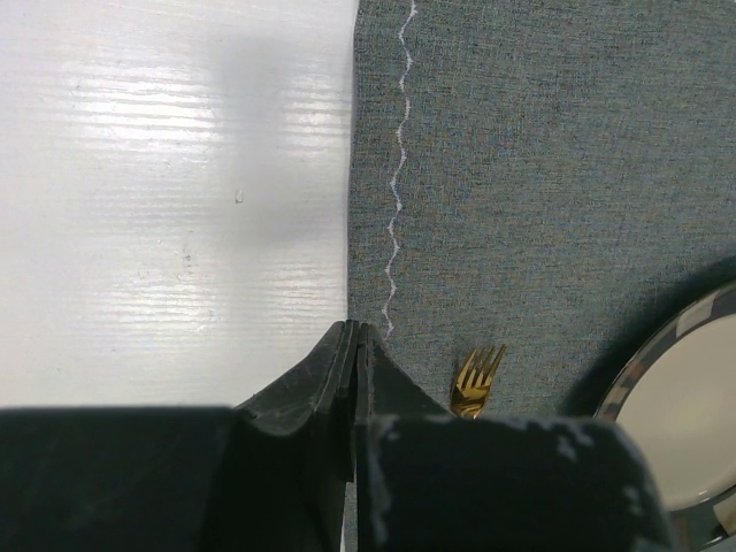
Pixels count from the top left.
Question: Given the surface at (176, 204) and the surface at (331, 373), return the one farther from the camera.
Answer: the surface at (176, 204)

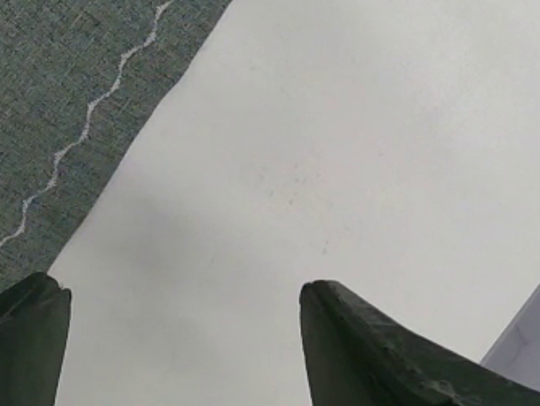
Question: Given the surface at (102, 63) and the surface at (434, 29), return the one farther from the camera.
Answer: the surface at (434, 29)

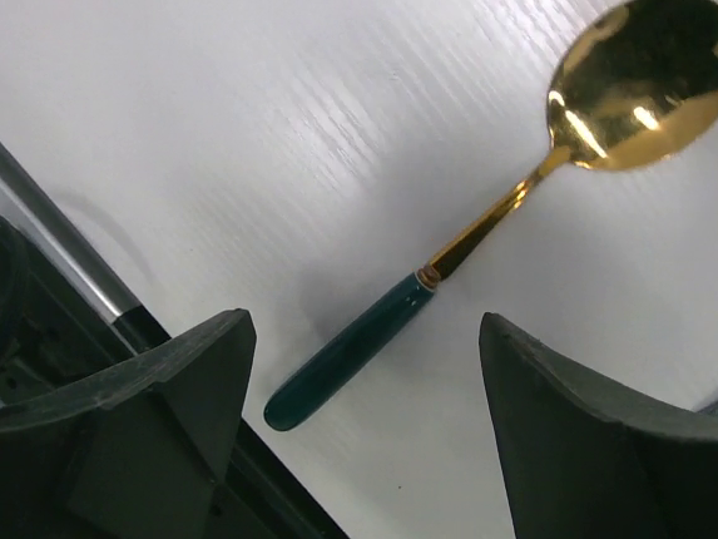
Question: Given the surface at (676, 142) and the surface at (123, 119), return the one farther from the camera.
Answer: the surface at (123, 119)

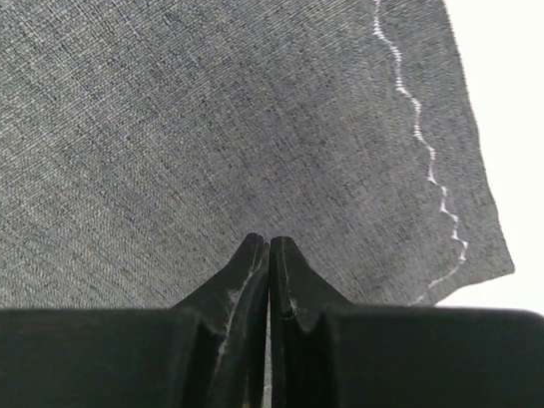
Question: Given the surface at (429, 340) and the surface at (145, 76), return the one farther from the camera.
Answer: the surface at (145, 76)

